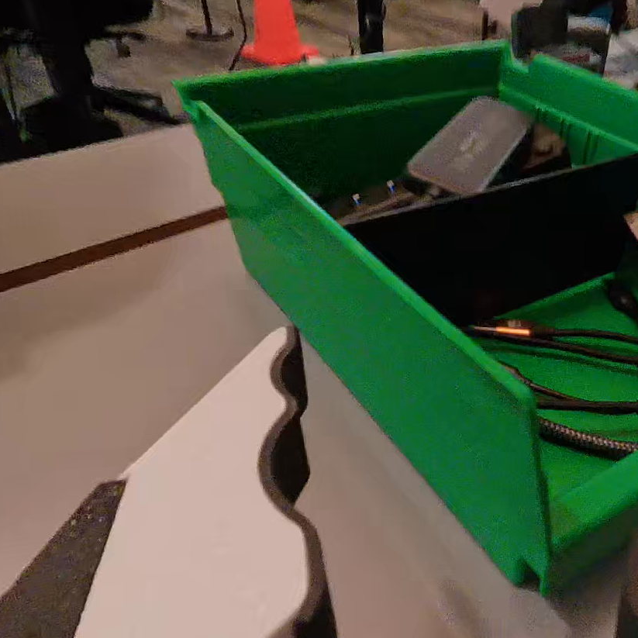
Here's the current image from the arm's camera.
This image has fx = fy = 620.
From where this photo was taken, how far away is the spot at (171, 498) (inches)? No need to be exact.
Estimated at 4in.
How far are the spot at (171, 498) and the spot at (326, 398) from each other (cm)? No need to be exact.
My estimate is 21cm.
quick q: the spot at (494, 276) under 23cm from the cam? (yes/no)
no
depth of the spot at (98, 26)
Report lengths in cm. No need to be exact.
It's roughly 216cm from the lens.
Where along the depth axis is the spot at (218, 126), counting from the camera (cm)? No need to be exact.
Close to 30cm.
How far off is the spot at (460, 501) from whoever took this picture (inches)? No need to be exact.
Roughly 9in from the viewpoint.
